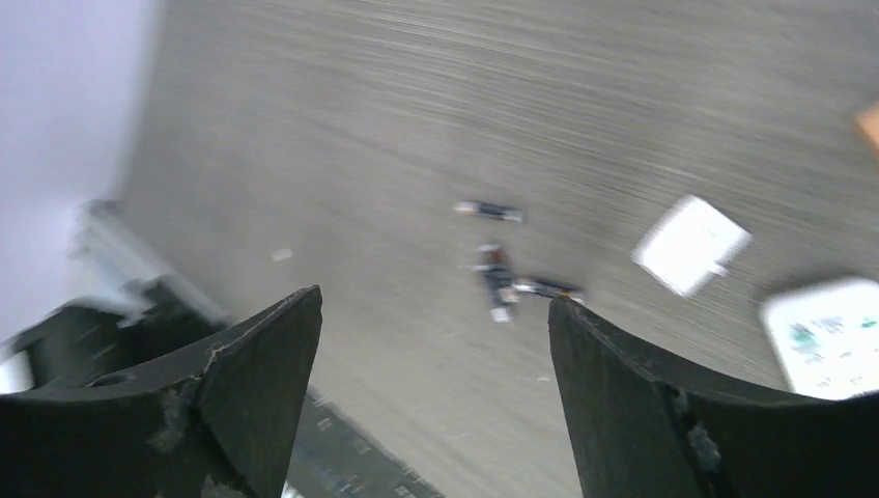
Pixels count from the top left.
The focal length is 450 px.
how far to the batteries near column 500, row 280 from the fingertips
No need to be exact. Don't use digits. seventeen centimetres
